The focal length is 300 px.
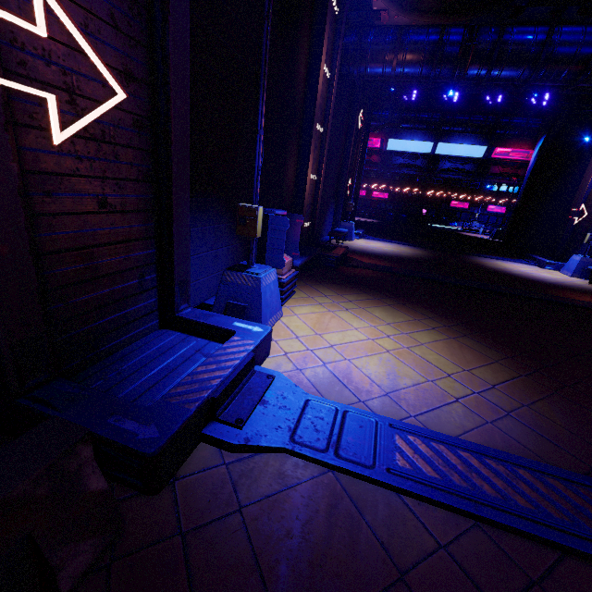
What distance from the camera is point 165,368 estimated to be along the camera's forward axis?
363 centimetres

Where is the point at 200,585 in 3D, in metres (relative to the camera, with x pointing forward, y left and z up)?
(1.89, 0.61, -1.86)

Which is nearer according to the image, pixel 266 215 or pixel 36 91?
pixel 36 91

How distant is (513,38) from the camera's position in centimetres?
1057

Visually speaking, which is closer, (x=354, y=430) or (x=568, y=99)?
(x=354, y=430)

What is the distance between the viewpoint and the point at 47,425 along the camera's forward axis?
185 centimetres

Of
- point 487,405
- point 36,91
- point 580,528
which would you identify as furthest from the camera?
point 487,405

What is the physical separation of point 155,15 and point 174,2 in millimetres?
259

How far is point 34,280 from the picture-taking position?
2.54 m

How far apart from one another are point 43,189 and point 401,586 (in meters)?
4.23

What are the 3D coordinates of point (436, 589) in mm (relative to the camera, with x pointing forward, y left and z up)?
(2021, -957, -2006)

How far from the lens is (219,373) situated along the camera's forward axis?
3277 millimetres

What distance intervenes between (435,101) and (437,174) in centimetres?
698

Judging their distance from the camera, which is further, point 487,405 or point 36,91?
point 487,405

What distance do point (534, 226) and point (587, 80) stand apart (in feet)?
47.7

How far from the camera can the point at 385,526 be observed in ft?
7.78

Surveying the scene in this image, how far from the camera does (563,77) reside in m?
10.8

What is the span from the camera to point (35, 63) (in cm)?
241

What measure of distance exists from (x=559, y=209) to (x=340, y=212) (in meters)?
15.1

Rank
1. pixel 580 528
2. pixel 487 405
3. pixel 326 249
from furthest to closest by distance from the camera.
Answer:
pixel 326 249
pixel 487 405
pixel 580 528

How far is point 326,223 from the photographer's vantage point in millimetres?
16672

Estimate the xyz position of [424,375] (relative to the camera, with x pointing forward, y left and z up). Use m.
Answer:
(4.55, -1.97, -1.22)

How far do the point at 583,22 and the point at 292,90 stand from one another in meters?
11.4
